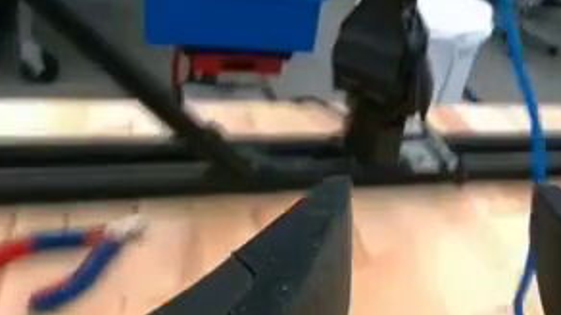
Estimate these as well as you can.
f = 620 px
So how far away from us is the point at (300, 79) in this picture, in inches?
Estimated at 98 inches.
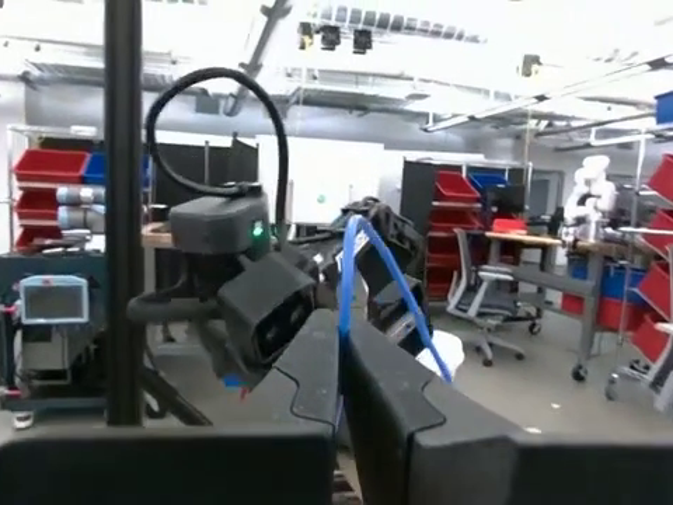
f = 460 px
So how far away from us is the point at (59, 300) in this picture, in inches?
Estimated at 79 inches.
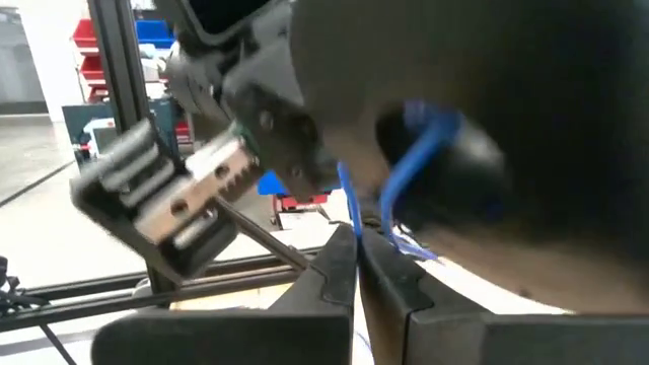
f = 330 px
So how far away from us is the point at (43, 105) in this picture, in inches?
Estimated at 185 inches.
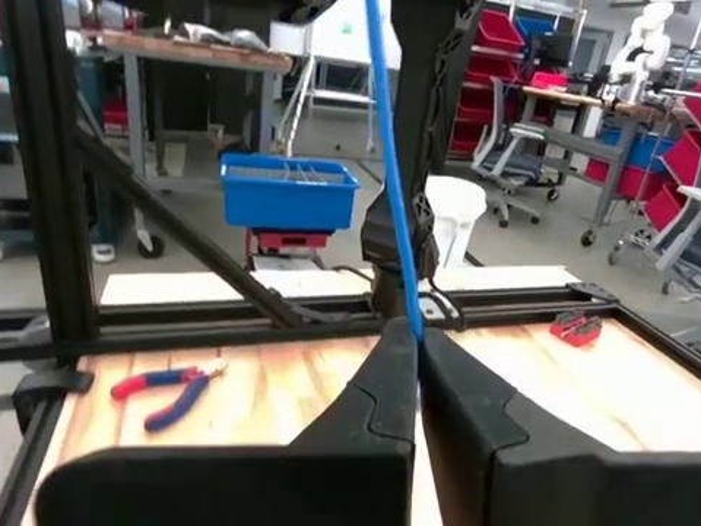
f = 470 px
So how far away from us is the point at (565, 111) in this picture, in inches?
Estimated at 146 inches.
